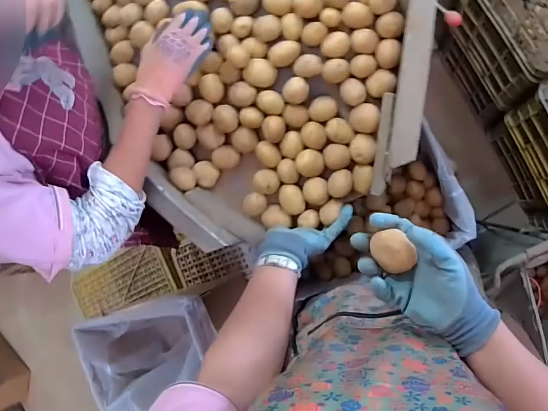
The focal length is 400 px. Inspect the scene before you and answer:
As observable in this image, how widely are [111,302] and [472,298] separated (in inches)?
54.81

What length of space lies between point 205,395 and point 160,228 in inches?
20.27

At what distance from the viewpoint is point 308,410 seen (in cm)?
29.8

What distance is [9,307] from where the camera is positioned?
5.996ft

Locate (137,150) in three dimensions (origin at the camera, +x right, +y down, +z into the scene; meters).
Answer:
(-0.201, -0.075, 0.547)

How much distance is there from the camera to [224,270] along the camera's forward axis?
1.304 m

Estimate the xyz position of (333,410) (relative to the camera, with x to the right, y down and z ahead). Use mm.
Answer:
(41, 170, 293)

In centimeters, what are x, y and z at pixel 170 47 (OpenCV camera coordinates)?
(-15.9, -22.1, 52.9)

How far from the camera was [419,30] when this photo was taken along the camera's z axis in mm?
494

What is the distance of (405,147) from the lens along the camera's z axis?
0.536 m

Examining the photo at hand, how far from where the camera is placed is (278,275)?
539 millimetres

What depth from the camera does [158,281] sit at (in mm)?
1362

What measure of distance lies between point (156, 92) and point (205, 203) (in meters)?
0.212

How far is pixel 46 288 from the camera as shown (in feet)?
5.797

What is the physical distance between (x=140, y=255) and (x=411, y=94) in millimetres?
1167

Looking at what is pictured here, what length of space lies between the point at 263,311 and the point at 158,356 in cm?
88.2

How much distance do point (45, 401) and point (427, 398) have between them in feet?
8.251

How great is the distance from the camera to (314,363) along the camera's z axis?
38.5 cm
